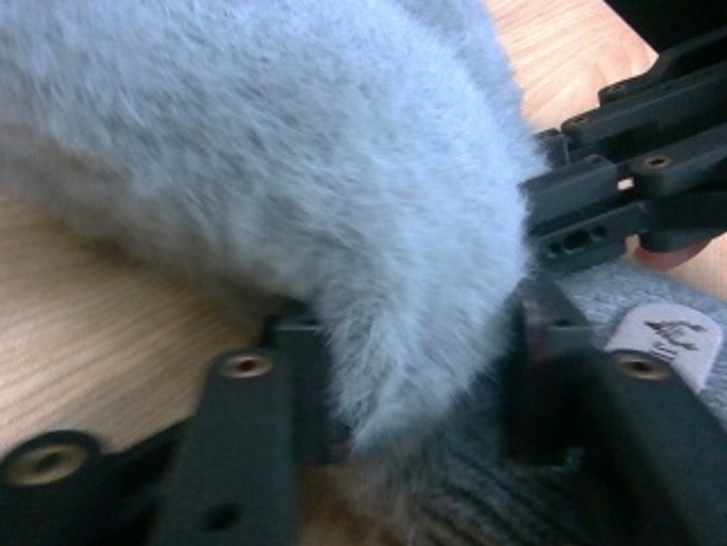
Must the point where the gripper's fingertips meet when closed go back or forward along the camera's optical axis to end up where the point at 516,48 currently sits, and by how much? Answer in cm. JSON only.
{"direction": "forward", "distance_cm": 12.8}

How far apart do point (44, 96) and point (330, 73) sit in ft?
0.148

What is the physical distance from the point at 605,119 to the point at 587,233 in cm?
4.9

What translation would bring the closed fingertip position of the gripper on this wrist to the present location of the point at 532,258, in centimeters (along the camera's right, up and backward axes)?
(2.2, 1.0, 1.7)

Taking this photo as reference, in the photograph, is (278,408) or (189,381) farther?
(189,381)

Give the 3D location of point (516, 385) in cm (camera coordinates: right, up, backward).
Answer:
(2.5, -1.8, -7.9)

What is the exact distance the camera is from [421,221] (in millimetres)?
84

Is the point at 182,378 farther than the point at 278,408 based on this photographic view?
Yes

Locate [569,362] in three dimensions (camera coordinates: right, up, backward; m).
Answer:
(0.032, -0.014, -0.075)

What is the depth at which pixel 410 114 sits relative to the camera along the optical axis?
88 millimetres

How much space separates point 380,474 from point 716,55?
13.8 centimetres

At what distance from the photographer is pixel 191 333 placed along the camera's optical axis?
10.4cm

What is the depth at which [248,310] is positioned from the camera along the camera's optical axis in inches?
3.60

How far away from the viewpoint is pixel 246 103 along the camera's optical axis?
3.14 inches

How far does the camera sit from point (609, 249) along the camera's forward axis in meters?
0.094

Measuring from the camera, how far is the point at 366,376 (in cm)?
8.0

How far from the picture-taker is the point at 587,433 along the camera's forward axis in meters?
0.070

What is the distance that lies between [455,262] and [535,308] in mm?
15

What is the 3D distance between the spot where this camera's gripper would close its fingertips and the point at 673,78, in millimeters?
98

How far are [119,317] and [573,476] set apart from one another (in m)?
0.090

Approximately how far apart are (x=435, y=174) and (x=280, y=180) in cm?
2.7

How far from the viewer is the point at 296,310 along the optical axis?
0.084m

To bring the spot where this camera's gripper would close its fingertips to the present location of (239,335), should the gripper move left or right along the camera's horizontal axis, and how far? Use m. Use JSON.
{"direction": "left", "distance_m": 0.034}

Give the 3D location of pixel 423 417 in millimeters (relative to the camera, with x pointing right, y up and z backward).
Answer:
(10, -24, -82)
